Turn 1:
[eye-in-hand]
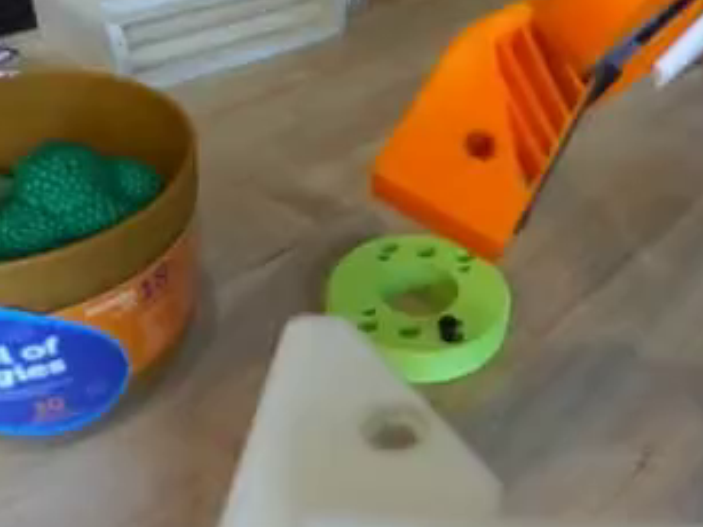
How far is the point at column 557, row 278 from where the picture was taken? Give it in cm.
roughly 43.6 cm
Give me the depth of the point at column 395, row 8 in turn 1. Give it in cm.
roughly 70.5 cm
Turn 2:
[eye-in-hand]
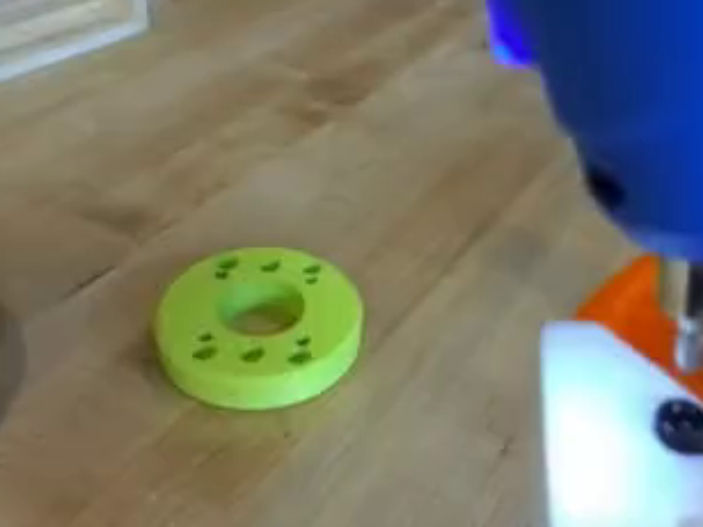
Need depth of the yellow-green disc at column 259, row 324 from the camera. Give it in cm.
roughly 39.5 cm
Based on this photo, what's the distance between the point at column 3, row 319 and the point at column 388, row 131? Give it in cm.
roughly 25.0 cm
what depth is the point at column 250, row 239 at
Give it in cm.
roughly 45.1 cm
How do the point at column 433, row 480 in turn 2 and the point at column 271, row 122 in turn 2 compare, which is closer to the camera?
the point at column 433, row 480 in turn 2
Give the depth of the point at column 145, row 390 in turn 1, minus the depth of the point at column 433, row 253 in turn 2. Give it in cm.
-7.1 cm
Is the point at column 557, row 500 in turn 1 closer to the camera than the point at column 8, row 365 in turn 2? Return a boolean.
true
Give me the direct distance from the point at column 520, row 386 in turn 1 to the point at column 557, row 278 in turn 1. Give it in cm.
roughly 8.3 cm
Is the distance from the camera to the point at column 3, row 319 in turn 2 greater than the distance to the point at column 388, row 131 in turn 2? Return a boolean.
false
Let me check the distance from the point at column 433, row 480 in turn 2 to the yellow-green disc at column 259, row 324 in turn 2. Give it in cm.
roughly 11.1 cm
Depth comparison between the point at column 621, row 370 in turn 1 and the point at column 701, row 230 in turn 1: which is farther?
the point at column 701, row 230 in turn 1
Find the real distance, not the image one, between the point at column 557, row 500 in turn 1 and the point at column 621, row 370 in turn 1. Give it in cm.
roughly 8.3 cm
